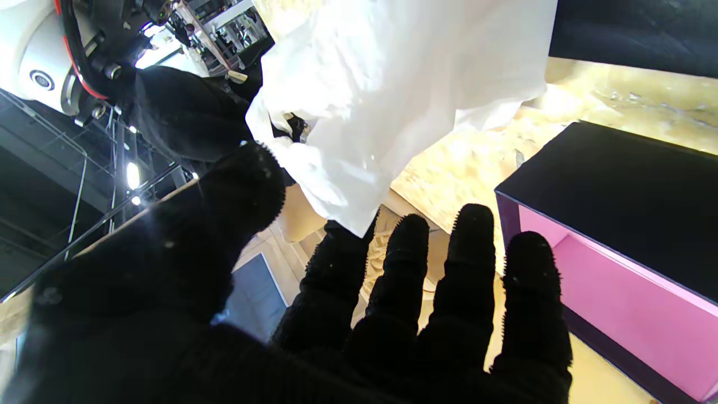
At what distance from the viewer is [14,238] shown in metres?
2.951

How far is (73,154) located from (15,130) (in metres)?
0.529

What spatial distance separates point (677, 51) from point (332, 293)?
164 millimetres

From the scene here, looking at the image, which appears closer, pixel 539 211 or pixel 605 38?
pixel 605 38

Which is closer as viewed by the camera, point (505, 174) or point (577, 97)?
point (577, 97)

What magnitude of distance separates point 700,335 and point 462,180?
245mm

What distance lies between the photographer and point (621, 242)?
140 millimetres

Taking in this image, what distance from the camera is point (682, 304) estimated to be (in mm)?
214

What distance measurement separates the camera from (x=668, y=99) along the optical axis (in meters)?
0.152

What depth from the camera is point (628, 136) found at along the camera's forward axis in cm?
17.7

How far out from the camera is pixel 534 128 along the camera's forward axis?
9.35 inches

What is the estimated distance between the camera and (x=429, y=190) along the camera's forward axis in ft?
1.656

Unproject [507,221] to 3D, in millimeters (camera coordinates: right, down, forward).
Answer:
(105, 10, 211)

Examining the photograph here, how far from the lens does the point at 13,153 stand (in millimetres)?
3209

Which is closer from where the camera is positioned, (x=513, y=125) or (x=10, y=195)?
(x=513, y=125)

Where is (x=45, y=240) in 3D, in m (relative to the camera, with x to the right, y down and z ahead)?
(-3.235, 0.347, 3.136)

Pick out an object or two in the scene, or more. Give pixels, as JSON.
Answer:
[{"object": "bag", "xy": [392, 85]}]

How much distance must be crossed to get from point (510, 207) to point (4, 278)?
4.275 meters
